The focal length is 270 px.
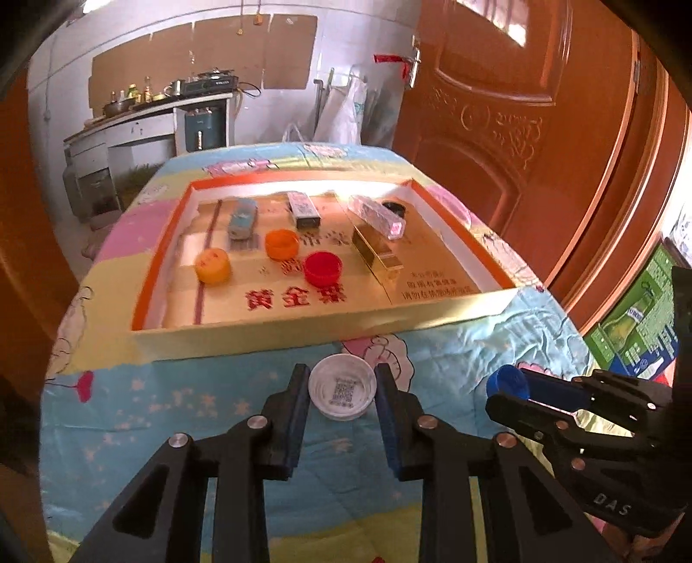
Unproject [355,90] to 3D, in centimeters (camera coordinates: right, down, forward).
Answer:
(5.9, -108.2, 103.6)

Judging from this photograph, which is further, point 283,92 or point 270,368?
point 283,92

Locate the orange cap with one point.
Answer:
(281,244)

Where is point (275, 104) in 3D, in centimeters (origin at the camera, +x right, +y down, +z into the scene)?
(-49.2, -143.5, 148.3)

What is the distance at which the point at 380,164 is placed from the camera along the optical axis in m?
0.473

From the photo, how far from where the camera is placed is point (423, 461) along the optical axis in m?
0.066

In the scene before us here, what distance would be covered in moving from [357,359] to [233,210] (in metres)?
0.239

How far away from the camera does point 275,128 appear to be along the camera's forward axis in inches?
63.48

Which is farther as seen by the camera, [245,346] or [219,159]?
[219,159]

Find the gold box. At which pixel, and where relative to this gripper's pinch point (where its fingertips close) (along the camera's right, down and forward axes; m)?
(377, 251), offset (0.029, -0.078, 0.090)

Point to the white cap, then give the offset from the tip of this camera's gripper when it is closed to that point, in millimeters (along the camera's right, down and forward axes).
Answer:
(343,392), offset (0, 6, -14)

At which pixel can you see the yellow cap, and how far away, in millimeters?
(212, 266), 188 millimeters

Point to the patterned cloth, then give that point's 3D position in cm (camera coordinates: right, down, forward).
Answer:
(173, 403), at (-10.3, 6.1, 12.8)

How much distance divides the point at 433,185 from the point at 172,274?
17.46 inches

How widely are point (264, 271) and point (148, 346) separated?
0.111 metres

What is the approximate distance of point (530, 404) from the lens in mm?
105

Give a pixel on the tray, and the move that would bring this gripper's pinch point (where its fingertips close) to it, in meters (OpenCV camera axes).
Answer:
(303,336), offset (-0.025, -0.014, 0.031)

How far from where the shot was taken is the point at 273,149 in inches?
18.62

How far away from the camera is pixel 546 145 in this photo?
14.97 inches

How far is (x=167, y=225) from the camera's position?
7.63 inches

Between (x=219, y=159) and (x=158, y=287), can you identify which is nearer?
(x=158, y=287)

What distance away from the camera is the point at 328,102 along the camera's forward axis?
1.263m

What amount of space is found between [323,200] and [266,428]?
292mm
